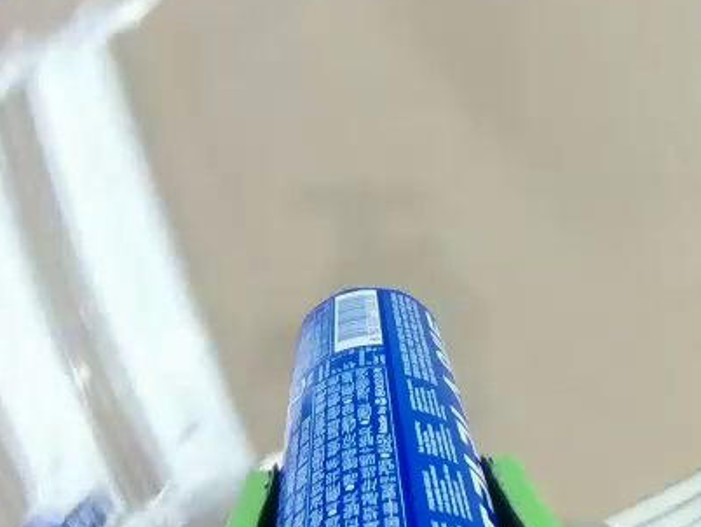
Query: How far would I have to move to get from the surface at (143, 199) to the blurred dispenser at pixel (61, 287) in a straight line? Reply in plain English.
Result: Just about 9.4 cm.
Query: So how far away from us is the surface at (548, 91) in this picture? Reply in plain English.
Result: Roughly 45.1 cm.
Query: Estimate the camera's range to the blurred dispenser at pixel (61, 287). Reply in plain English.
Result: 45.0 cm or so.
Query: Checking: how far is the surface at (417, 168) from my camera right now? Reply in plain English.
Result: Its depth is about 45.2 cm.
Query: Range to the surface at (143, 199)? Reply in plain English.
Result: Roughly 44.8 cm.
